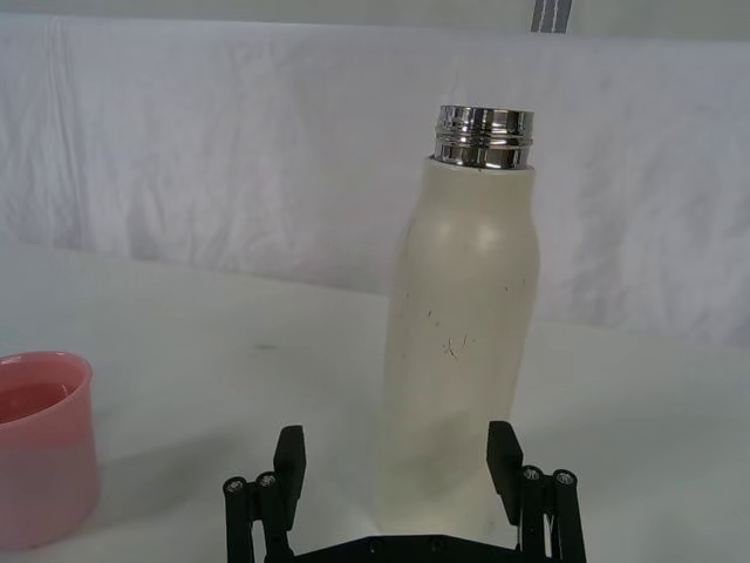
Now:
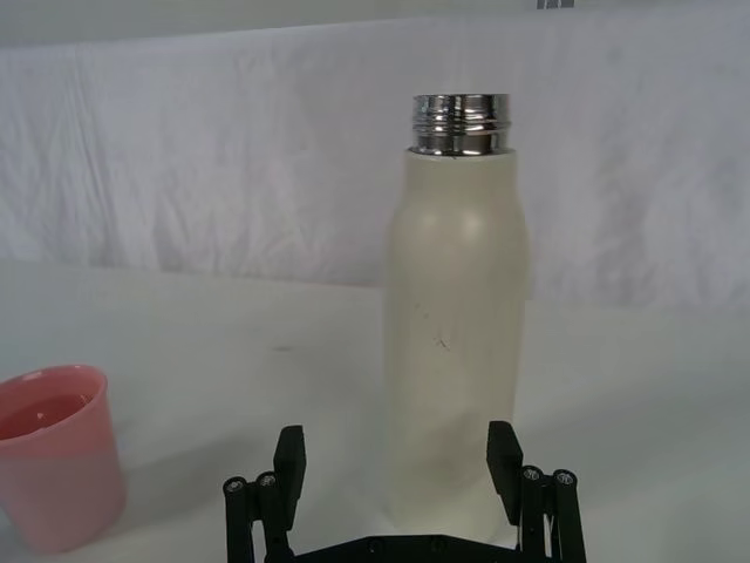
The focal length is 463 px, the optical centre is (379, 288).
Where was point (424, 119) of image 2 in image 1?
[450, 128]
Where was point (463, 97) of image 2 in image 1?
[490, 111]
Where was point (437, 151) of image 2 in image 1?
[459, 162]
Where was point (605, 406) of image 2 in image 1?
[581, 420]
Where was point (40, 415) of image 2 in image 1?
[14, 404]
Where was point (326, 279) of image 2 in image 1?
[306, 279]
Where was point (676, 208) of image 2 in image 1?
[651, 233]
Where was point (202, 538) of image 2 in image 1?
[182, 538]
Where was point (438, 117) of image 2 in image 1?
[464, 128]
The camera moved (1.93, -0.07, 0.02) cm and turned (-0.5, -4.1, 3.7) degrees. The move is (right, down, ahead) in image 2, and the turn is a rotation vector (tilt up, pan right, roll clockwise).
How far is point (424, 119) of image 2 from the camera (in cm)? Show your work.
Same point in image 1: (450, 128)
Lens distortion: small
Without the rotation = (450, 128) rotated by (0.5, 4.1, -3.7) degrees = (474, 116)
Parallax in x = 474 - 424 = 50 px
Pixels from centre = 474 - 379 = 95 px
Depth = (focal length · move right - pixels from centre · move ahead) / parallax = (463 · 1.93 - 95 · 0.02) / 50 = (893.59 - 1.9) / 50 = 891.69 / 50 = 17.8 cm
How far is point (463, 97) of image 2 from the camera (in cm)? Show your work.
Same point in image 1: (490, 111)
Lens distortion: small
Without the rotation = (490, 111) rotated by (0.5, 4.1, -3.7) degrees = (514, 95)
Parallax in x = 514 - 463 = 51 px
Pixels from centre = 514 - 379 = 135 px
Depth = (focal length · move right - pixels from centre · move ahead) / parallax = (463 · 1.93 - 135 · 0.02) / 51 = (893.59 - 2.7) / 51 = 890.89 / 51 = 17.5 cm
